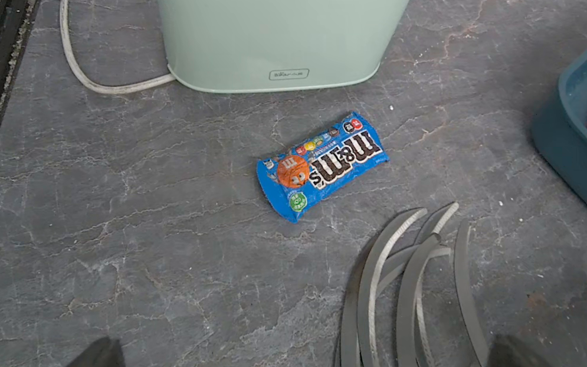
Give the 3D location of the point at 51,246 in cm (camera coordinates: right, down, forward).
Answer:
(-18.9, 4.4, 32.5)

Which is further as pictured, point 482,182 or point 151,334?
point 482,182

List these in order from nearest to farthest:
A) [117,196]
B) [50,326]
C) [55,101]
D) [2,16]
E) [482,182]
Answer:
1. [50,326]
2. [117,196]
3. [55,101]
4. [482,182]
5. [2,16]

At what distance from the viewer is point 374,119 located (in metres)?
0.417

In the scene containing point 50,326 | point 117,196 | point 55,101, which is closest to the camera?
point 50,326

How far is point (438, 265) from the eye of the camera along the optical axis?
367mm

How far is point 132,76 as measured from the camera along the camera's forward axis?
0.390 meters

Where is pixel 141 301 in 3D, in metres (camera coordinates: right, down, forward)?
(-0.116, 0.082, 0.321)

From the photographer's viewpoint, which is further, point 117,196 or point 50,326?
point 117,196

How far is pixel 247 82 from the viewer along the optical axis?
370 mm

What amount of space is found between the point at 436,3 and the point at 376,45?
0.669ft

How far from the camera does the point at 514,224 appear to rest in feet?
1.296

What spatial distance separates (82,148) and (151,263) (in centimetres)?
11.8

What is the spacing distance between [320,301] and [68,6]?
380 millimetres

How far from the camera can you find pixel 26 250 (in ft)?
1.055

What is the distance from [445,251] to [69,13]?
440 millimetres

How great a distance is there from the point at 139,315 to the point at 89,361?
0.245 metres

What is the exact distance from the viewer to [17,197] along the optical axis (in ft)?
1.096

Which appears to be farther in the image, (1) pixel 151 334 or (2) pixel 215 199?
(2) pixel 215 199

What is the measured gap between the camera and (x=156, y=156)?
1.195 feet

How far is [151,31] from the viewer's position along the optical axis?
41.2 cm

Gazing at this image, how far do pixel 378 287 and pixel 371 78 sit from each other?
0.213m

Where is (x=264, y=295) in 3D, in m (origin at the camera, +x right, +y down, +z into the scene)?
(-0.023, 0.082, 0.335)
